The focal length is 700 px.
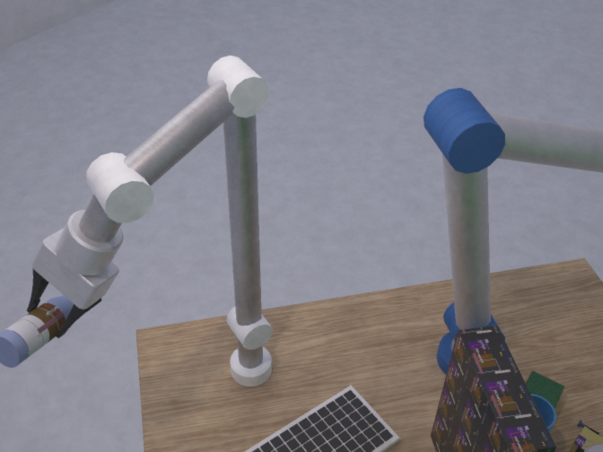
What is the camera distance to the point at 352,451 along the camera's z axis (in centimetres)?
111.9

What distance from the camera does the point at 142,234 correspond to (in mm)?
2581

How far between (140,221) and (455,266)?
1.78m

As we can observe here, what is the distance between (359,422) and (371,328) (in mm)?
221

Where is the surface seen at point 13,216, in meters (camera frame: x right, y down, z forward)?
(-1.072, -0.035, 2.641)

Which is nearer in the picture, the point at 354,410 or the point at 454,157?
the point at 454,157

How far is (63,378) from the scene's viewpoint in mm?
2098

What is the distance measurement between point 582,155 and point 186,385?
2.470 ft

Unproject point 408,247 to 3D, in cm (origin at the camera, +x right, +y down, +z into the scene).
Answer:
(39.6, 7.8, 255.9)

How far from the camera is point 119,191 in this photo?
0.75 m

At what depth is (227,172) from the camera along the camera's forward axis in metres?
0.95

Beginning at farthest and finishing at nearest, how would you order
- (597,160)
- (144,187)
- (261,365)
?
1. (261,365)
2. (597,160)
3. (144,187)

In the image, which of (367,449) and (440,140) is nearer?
(440,140)

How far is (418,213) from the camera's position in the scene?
2.70m

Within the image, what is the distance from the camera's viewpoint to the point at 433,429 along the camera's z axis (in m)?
1.14

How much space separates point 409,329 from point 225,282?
117.2 cm

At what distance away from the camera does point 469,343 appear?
95.8 centimetres
